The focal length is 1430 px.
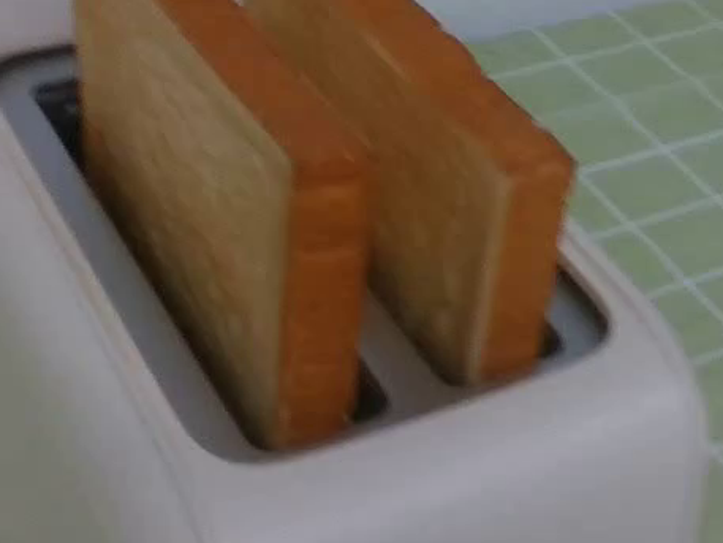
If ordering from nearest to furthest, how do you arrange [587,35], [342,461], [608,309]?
1. [342,461]
2. [608,309]
3. [587,35]

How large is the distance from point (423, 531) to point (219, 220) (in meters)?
0.074

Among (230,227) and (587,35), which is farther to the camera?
(587,35)

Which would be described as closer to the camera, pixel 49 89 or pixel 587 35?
pixel 49 89

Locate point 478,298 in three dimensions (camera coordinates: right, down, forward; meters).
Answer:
(0.024, 0.006, 0.295)

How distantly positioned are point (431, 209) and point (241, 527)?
0.269ft

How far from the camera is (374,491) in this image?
0.875ft

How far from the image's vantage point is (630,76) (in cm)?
68.4

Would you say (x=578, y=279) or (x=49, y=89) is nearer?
(x=578, y=279)

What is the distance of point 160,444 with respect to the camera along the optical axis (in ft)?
0.874

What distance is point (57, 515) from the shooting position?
307 millimetres

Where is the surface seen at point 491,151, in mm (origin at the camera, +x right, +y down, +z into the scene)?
(26, -24, 283)

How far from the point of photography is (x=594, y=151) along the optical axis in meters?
0.633

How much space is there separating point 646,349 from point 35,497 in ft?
0.456

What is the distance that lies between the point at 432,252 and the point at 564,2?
0.439 m

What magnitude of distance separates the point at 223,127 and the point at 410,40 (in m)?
0.053

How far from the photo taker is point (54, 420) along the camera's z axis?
0.937 feet

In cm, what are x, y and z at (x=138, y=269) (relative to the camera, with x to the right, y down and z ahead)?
(-5.1, 0.0, 33.6)

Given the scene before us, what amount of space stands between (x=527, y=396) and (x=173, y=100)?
9.4cm

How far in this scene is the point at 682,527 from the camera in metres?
0.308

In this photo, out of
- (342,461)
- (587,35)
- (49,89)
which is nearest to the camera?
(342,461)

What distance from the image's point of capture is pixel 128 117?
32.3 cm

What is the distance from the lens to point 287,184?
0.259 meters
